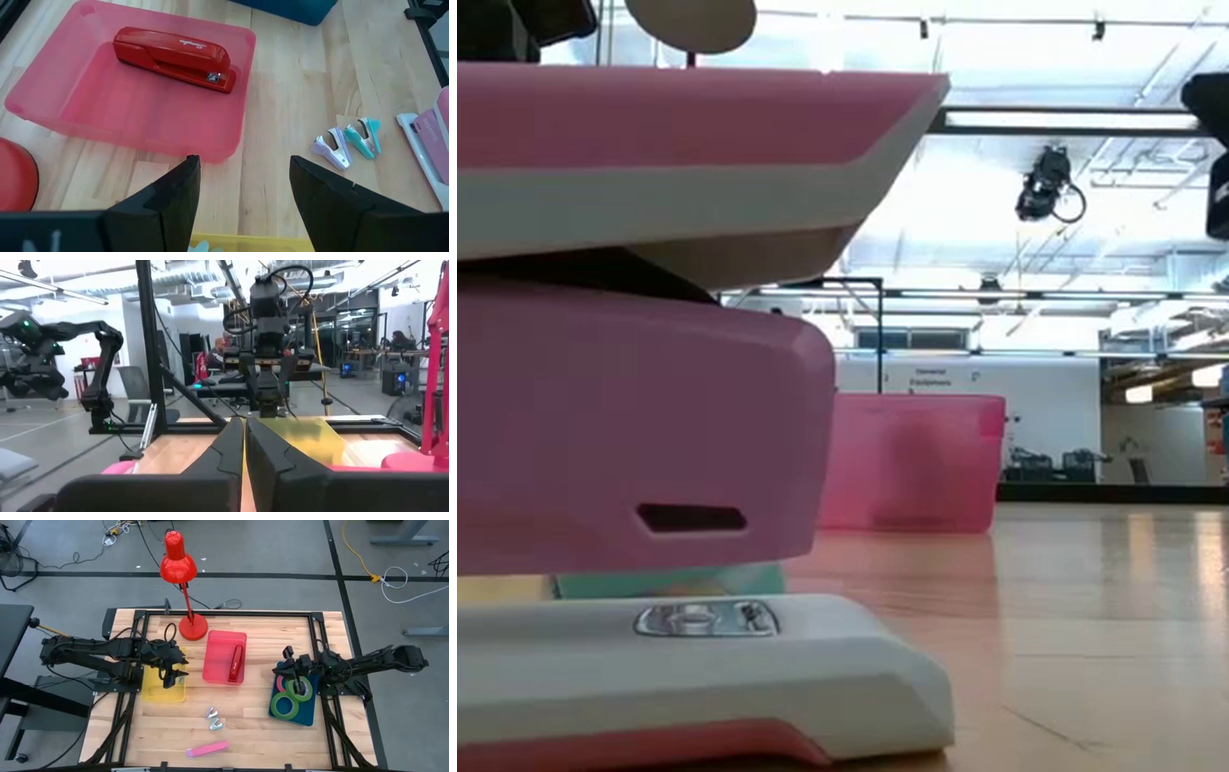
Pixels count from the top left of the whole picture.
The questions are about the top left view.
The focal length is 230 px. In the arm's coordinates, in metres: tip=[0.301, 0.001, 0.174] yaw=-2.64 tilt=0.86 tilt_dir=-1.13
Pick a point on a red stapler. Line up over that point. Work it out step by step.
Red stapler: at (175, 57)
Going straight down, the gripper lands at: (225, 217)
Gap right in the image ~ -0.070 m
Gap up in the image ~ 0.196 m
Image right, in the arm's axes = (cos(yaw), sin(yaw)) = (cos(-2.64), sin(-2.64)) = (-0.877, -0.481)
Image up, in the arm's axes = (-sin(yaw), cos(yaw)) = (0.481, -0.877)
Move = gap right * image right + gap up * image up = -0.070 * (-0.877, -0.481) + 0.196 * (0.481, -0.877) = (0.156, -0.138) m
New position = tip + move = (0.301, 0.001) + (0.156, -0.138) = (0.457, -0.137) m
Distance to move = sqrt(0.156**2 + (-0.138)**2) = 0.208 m
Lined up already (within 0.02 m)? 0.208 >= 0.02, so no
